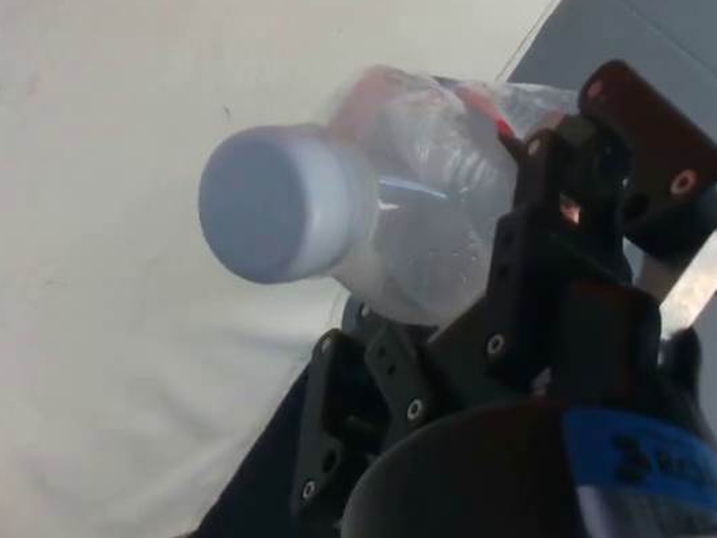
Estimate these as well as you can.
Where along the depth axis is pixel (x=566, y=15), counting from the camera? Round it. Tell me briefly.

Along the camera's viewing axis, pixel (x=566, y=15) is 130 cm out.

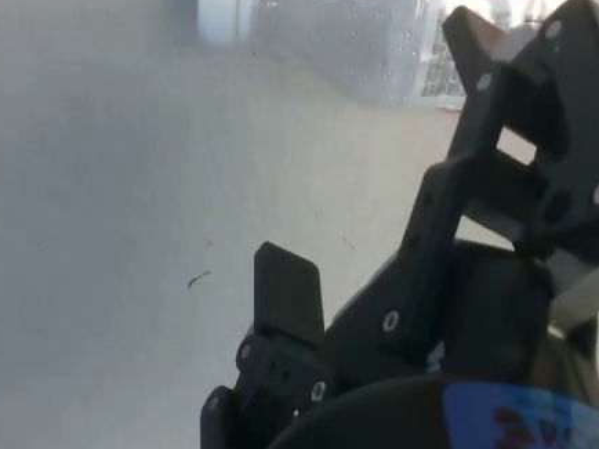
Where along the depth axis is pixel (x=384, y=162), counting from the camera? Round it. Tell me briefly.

Along the camera's viewing axis, pixel (x=384, y=162) is 38 cm out.

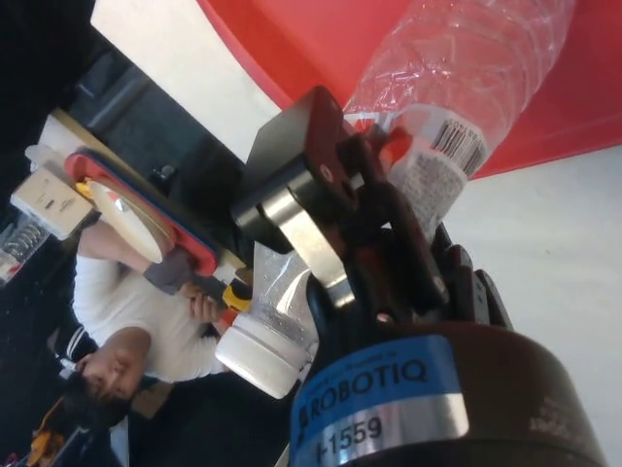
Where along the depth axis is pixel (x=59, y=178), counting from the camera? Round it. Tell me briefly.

Along the camera's viewing axis, pixel (x=59, y=178) is 133 cm out.

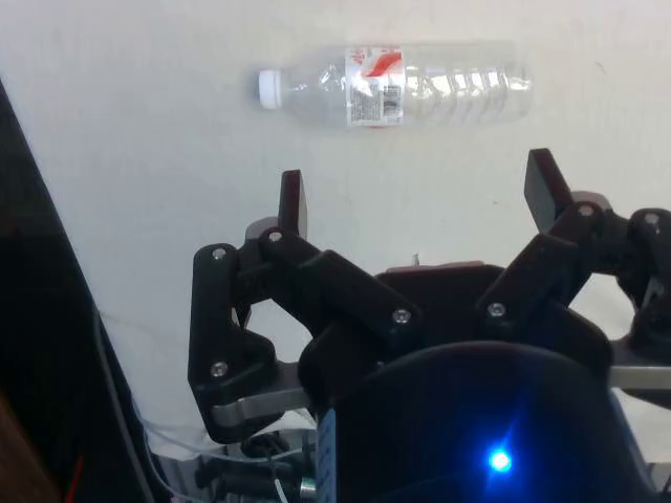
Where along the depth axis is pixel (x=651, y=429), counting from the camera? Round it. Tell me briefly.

Along the camera's viewing axis, pixel (x=651, y=429) is 91 cm out.

